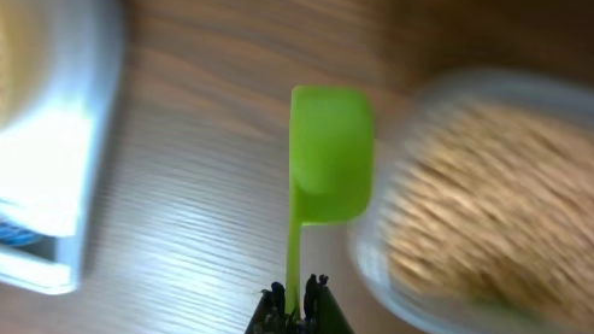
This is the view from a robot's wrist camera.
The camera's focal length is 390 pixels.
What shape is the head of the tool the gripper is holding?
Roughly rectangular with rounded corners
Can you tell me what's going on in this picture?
A black gripper holds a green scoop above a wooden surface, with a container of tan, grain-like material on the right and a blurry white object on the left.
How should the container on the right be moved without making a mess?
Keep it level to avoid spilling
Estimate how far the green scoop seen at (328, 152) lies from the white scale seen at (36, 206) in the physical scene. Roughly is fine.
The vector from the white scale seen at (36, 206) to the green scoop seen at (328, 152) has a length of 203 mm.
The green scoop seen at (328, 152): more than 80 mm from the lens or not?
Yes
